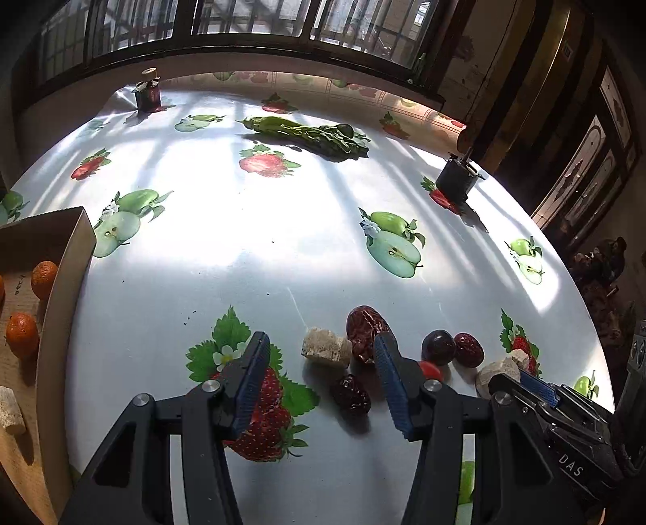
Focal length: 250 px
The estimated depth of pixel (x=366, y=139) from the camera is 40 cm.
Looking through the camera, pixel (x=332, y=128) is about 32 cm away.
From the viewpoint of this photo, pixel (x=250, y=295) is 16 cm away.
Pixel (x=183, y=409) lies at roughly 6 cm from the camera.
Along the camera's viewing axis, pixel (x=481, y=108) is 94 cm out.
